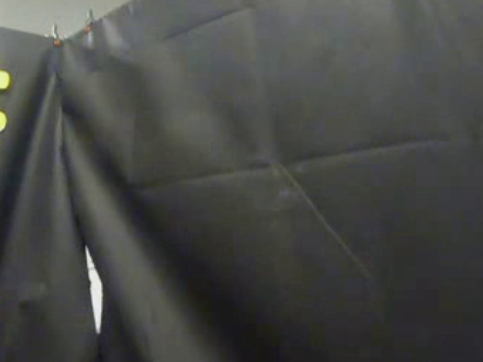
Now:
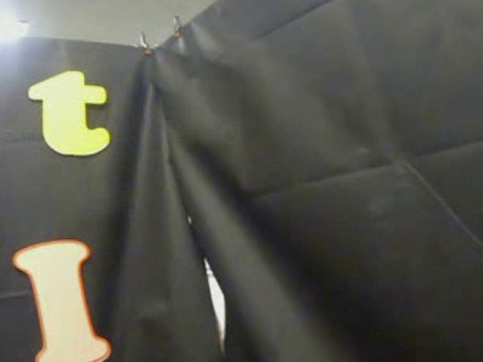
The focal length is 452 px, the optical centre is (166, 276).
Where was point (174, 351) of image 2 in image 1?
[51, 334]
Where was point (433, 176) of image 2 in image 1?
[307, 180]
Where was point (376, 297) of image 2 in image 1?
[244, 289]
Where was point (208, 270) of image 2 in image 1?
[88, 256]
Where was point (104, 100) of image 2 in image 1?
[7, 85]
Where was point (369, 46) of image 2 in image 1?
[267, 56]
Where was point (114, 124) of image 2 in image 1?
[13, 109]
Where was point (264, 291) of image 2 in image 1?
[141, 280]
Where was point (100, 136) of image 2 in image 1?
out of view
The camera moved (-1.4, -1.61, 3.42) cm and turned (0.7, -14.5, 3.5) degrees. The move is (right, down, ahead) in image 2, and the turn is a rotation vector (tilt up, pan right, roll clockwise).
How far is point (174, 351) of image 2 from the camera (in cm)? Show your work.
Match in image 1: (51, 334)
Lens distortion: too large to triangulate
Estimated depth ≈ 95.7 cm
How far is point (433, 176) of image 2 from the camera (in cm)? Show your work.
Match in image 1: (307, 180)
Lens distortion: too large to triangulate
Estimated depth ≈ 53.0 cm
